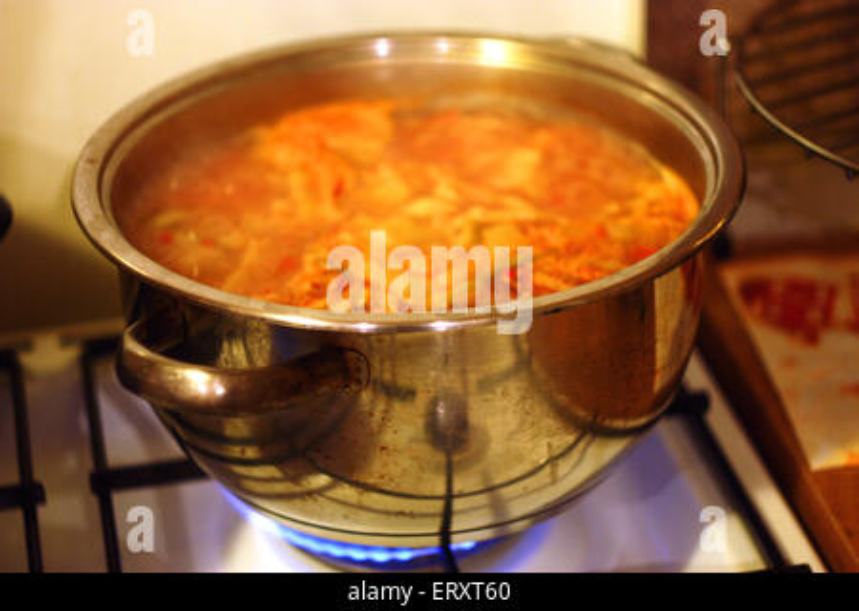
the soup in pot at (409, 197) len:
26 centimeters
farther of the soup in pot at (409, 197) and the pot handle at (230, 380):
The soup in pot
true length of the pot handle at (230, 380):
8 centimeters
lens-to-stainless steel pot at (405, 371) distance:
49 centimeters
